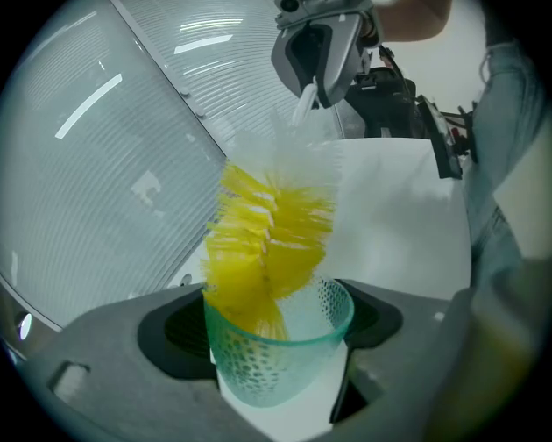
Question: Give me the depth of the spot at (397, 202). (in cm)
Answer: roughly 19.1 cm

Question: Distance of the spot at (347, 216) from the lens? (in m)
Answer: roughly 0.231 m

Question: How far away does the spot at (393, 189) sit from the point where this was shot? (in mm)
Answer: roughly 210 mm

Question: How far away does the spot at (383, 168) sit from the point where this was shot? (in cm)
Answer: roughly 25.4 cm

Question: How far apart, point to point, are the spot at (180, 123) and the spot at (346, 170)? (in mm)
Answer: roughly 554 mm

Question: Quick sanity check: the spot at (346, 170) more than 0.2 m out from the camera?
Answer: yep

